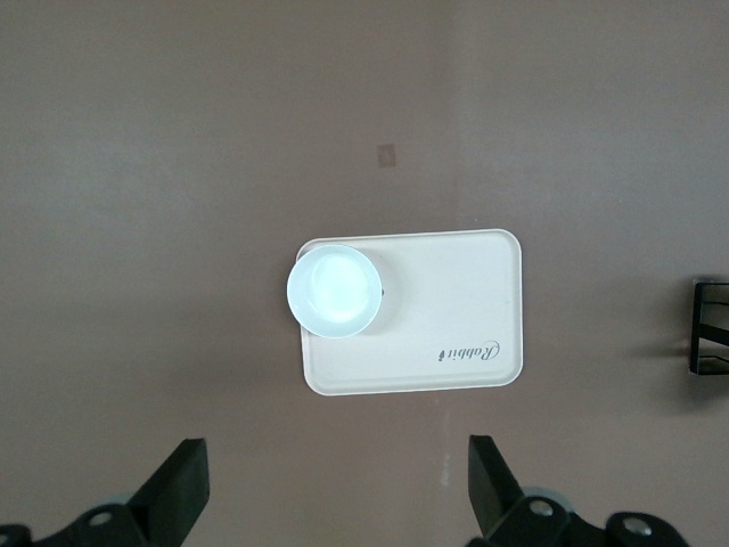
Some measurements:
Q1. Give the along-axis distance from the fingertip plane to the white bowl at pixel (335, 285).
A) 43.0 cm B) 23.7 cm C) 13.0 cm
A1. A) 43.0 cm

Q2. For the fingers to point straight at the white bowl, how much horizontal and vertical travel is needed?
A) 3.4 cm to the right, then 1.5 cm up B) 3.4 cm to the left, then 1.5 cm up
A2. B) 3.4 cm to the left, then 1.5 cm up

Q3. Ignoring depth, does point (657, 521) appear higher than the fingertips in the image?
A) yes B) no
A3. B) no

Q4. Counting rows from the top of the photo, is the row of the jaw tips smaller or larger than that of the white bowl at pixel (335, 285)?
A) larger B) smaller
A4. A) larger

